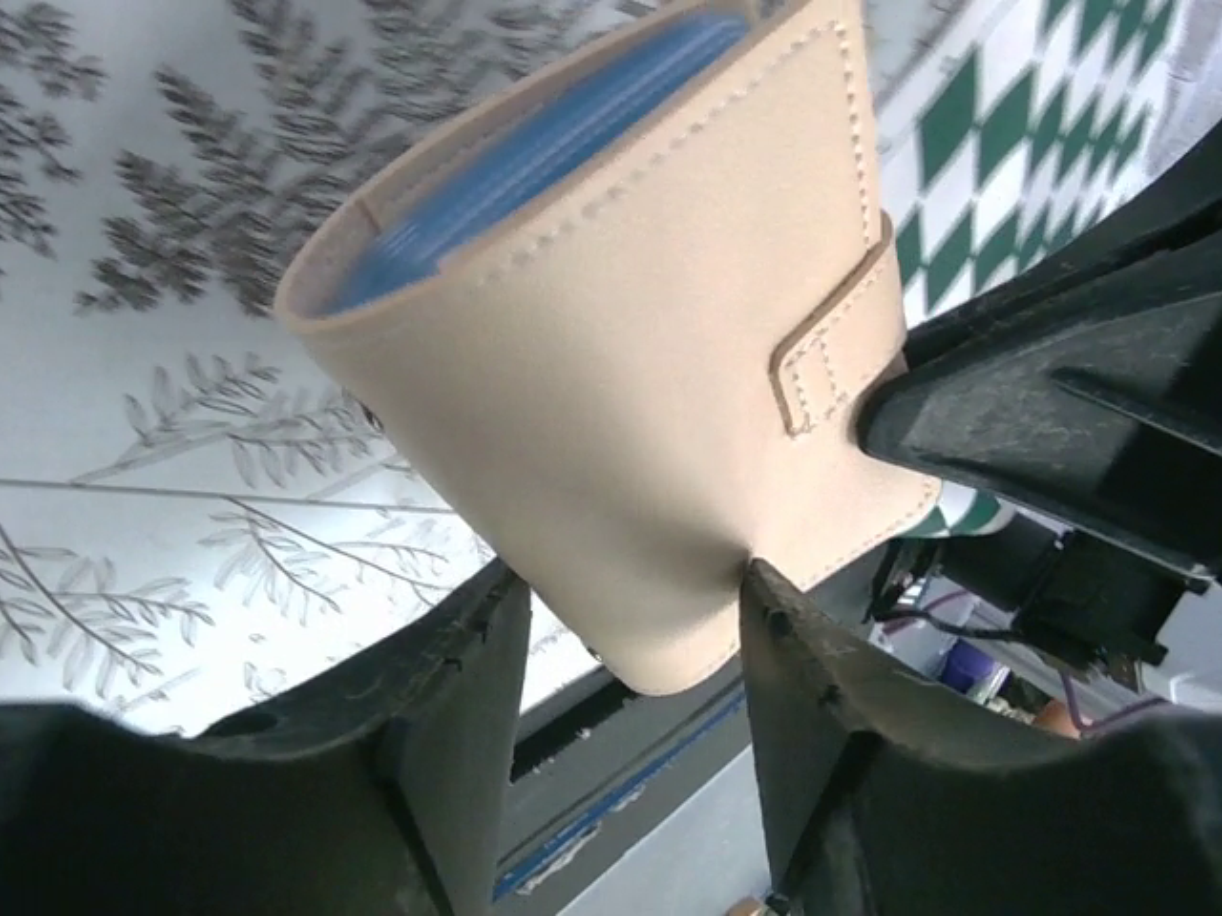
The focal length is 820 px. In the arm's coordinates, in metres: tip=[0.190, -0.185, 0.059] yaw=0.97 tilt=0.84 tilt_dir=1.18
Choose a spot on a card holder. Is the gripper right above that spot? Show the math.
Card holder: at (611, 342)
Going straight down, the gripper lands at: (629, 569)
Error right in the picture ≈ -0.008 m
Error up in the picture ≈ 0.054 m
Picture right, in the arm's axes = (cos(yaw), sin(yaw)) = (cos(0.97), sin(0.97)) = (0.565, 0.825)
Picture up, in the arm's axes = (-sin(yaw), cos(yaw)) = (-0.825, 0.565)
Move = error right · picture right + error up · picture up = -0.008 · (0.565, 0.825) + 0.054 · (-0.825, 0.565) = (-0.049, 0.024) m
Goal = tip + move = (0.190, -0.185) + (-0.049, 0.024) = (0.141, -0.161) m
Length of the move = √((-0.049)² + 0.024²) = 0.055 m
Lined up (within 0.02 m)? 0.055 ≥ 0.02, so no
